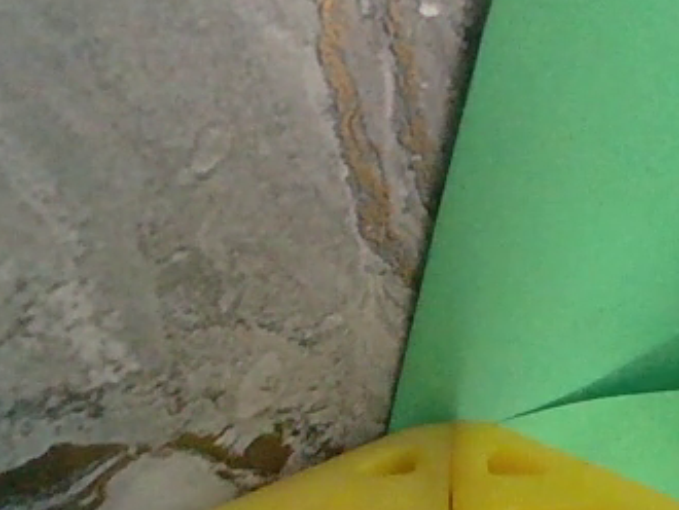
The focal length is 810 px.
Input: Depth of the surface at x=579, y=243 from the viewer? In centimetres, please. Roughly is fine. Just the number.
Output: 9
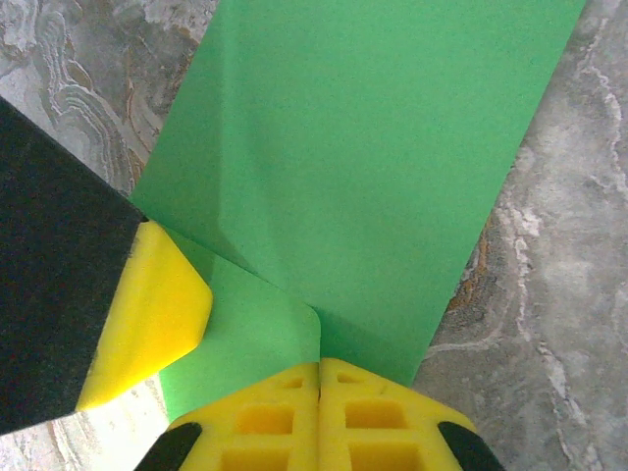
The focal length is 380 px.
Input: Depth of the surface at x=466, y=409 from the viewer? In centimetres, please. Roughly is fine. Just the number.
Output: 9
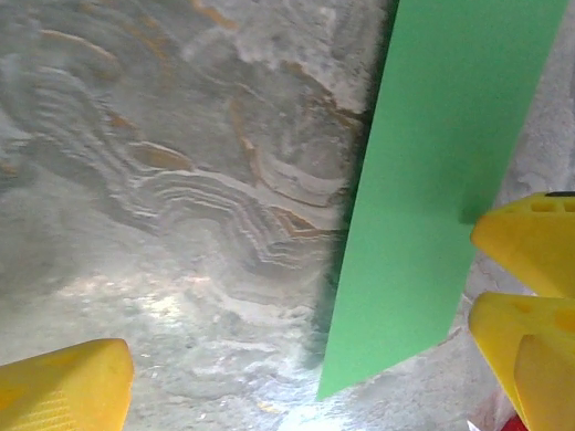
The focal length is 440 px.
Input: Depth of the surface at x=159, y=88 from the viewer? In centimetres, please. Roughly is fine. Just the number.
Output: 10
